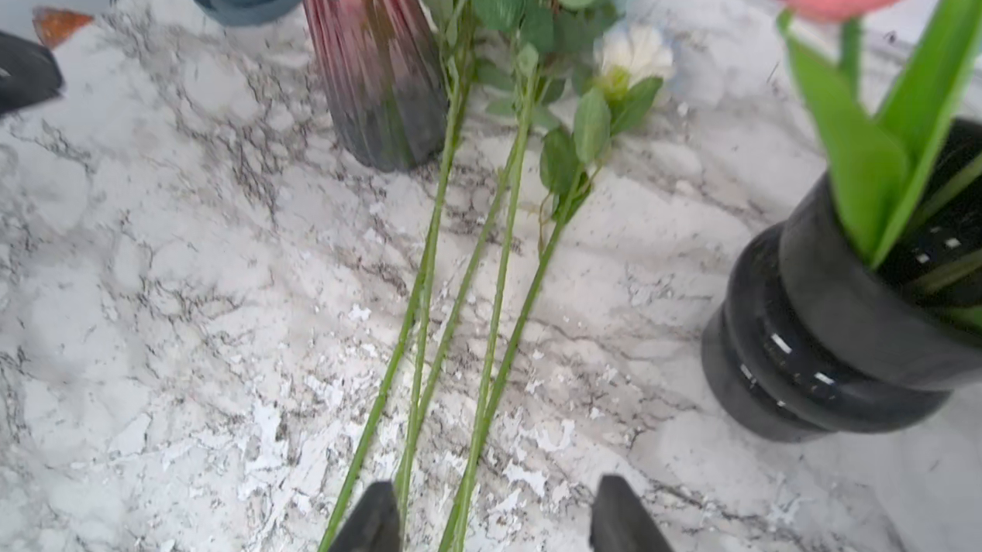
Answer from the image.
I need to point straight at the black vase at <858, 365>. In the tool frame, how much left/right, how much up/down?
Right 15.0 cm, then down 5.6 cm
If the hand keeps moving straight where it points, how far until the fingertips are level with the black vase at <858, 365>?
Approx. 10.1 cm
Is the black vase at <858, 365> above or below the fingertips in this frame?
Above
